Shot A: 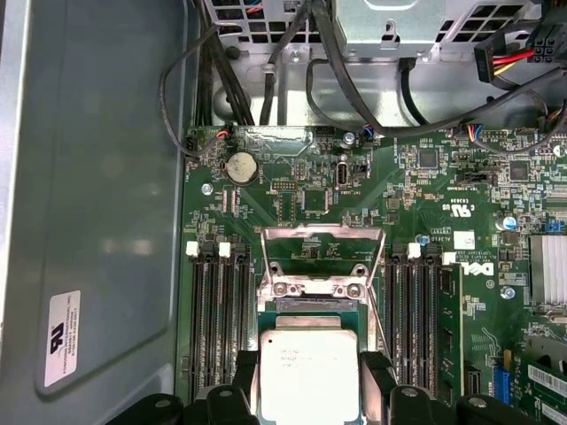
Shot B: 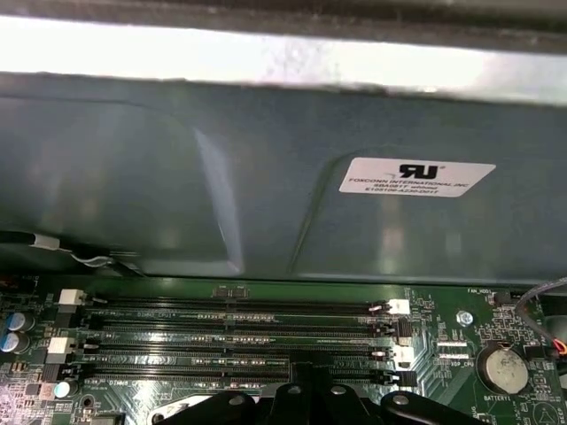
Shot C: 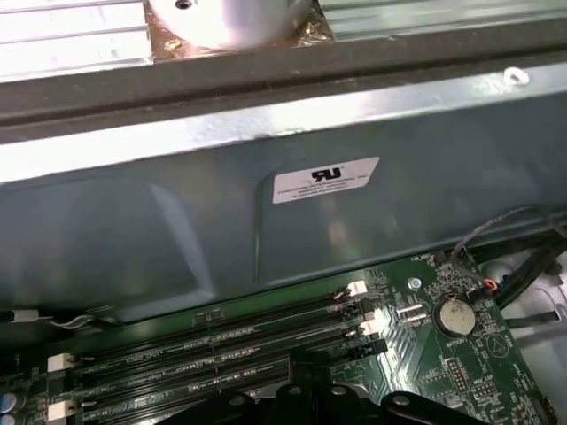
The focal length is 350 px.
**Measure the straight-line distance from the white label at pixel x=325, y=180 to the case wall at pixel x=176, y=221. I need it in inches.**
1.8 inches.

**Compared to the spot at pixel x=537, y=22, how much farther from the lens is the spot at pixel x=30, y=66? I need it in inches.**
7.9 inches.

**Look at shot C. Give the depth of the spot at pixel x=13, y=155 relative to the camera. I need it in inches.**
2.1 inches.

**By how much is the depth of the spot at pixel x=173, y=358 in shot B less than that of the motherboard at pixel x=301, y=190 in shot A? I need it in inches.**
2.8 inches.

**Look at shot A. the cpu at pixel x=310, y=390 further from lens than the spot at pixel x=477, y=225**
Nope.

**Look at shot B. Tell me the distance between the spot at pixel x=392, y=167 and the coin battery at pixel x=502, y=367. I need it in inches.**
5.8 inches.

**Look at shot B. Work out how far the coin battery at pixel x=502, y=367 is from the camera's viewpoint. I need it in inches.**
6.4 inches.

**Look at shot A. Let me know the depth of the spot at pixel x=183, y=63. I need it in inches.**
9.2 inches.

